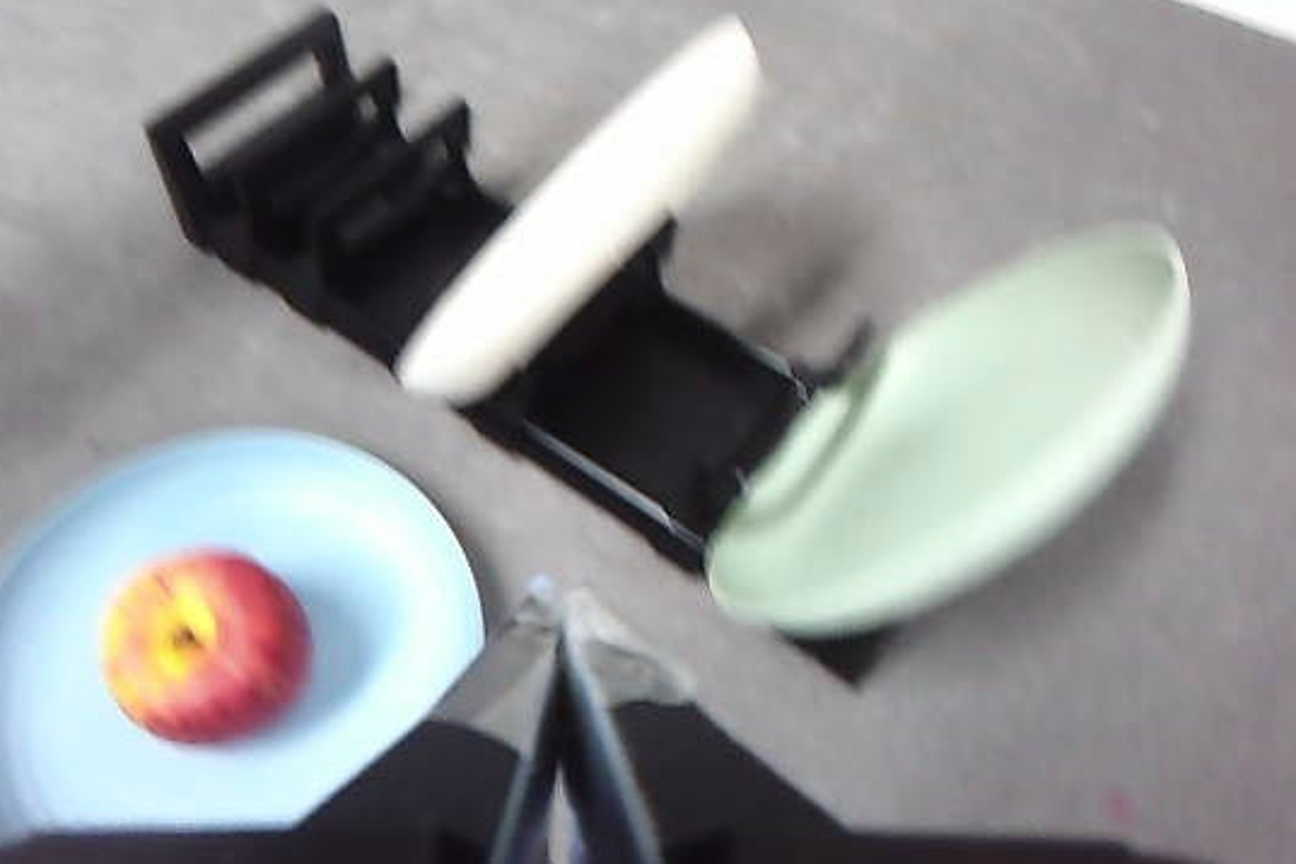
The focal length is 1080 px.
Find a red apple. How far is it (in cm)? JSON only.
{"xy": [208, 640], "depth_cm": 38.1}
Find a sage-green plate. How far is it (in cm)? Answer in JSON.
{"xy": [920, 474], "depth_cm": 42.0}
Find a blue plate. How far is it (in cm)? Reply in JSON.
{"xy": [42, 751], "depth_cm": 41.2}
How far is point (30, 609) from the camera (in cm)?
43.7
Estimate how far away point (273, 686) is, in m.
0.387
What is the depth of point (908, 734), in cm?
43.0
